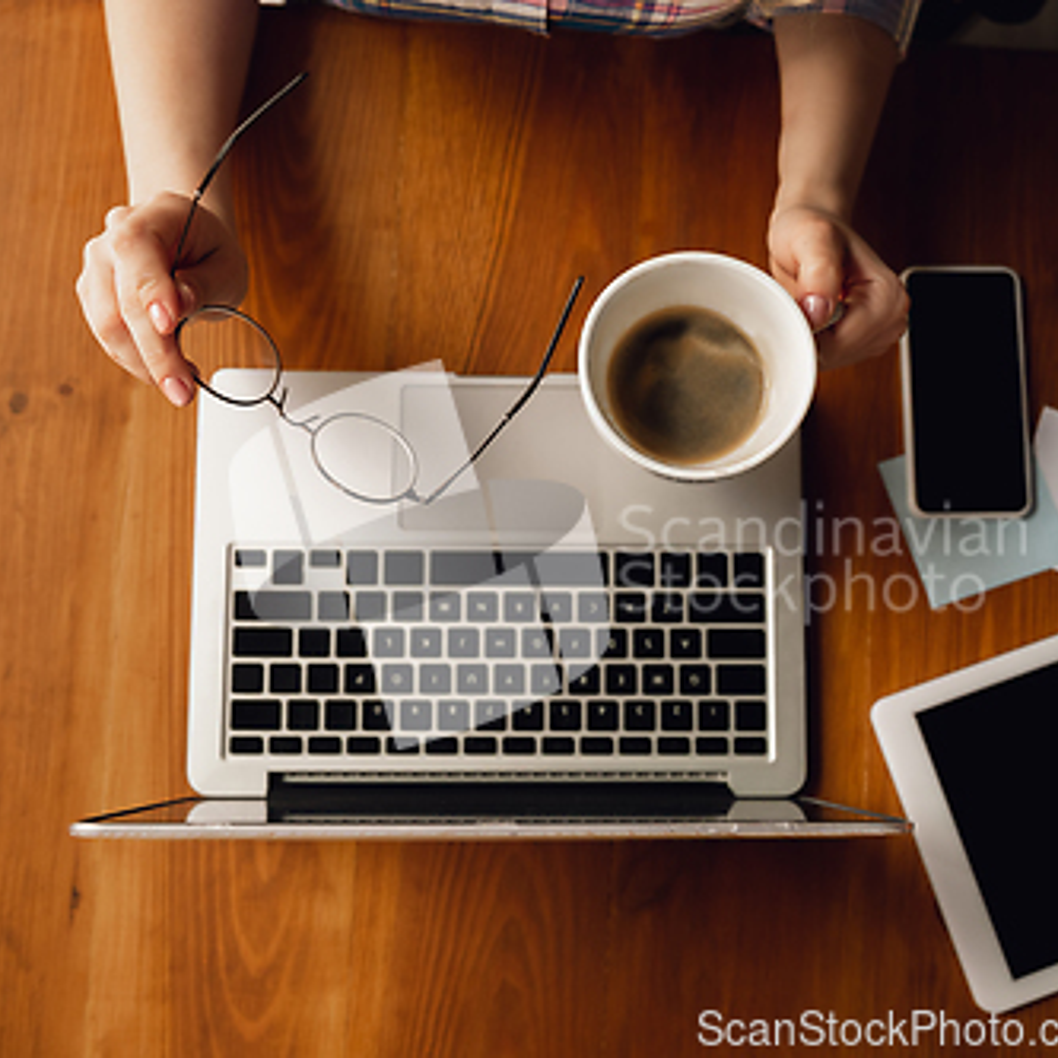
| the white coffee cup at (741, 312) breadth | 98 mm. |
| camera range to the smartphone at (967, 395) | 604 mm. |
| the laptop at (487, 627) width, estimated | 297 mm. |
